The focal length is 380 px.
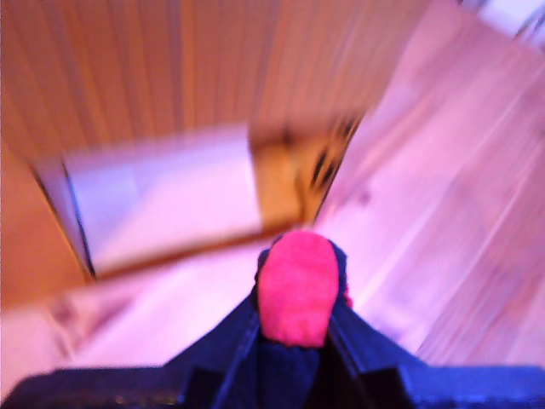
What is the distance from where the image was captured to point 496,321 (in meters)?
0.254

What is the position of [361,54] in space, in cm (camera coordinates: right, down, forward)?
(3.5, -6.2, 15.5)

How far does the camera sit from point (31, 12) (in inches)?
3.80

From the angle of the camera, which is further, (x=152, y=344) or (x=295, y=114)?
(x=152, y=344)

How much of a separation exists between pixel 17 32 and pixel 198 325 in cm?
16.8

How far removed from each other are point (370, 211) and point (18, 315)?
0.750ft

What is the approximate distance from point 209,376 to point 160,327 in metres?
0.171

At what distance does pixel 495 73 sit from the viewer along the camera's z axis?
0.403 meters

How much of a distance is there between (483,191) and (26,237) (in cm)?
32.9

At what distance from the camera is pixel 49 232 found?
234mm

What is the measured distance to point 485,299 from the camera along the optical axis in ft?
0.859

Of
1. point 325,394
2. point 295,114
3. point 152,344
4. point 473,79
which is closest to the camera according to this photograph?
point 325,394

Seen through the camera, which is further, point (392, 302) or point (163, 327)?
point (392, 302)

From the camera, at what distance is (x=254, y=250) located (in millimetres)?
251

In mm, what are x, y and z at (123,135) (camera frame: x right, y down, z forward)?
(-56, -26, 142)

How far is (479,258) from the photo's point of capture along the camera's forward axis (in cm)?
27.9

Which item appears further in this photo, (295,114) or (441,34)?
(441,34)

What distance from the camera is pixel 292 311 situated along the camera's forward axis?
0.295 ft

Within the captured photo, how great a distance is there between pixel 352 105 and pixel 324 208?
0.109m

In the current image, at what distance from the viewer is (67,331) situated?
20.8 cm

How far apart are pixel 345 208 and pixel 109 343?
17.5 centimetres

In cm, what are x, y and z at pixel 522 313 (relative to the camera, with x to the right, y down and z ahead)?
(16.7, 7.2, 26.1)

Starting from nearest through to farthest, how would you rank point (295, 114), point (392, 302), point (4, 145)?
1. point (4, 145)
2. point (295, 114)
3. point (392, 302)
